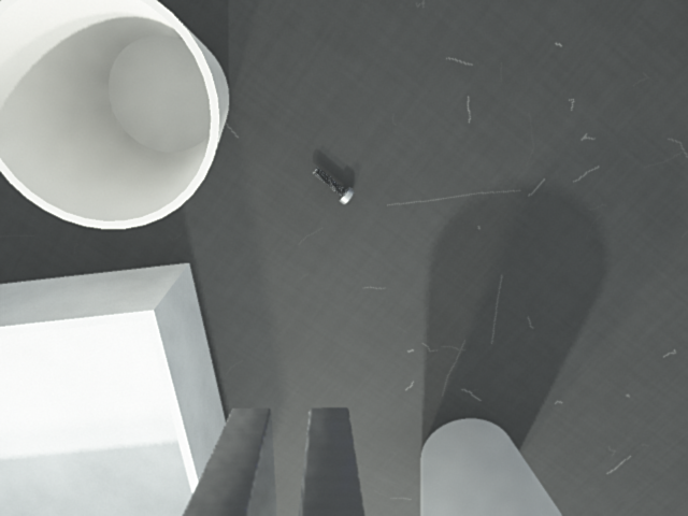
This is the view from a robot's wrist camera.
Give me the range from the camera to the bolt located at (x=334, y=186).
Approx. 29.6 centimetres.
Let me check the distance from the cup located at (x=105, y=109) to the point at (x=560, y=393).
Approx. 30.9 centimetres.
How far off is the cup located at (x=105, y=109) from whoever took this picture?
Approx. 27.9 centimetres.
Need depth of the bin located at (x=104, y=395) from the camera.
Approx. 34.4 centimetres.
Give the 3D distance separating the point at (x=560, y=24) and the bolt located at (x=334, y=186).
Approx. 13.8 centimetres.
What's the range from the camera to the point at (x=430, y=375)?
Approx. 34.2 centimetres.
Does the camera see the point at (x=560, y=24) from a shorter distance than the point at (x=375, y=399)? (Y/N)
Y.
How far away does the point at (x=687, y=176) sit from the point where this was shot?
Approx. 30.0 centimetres.
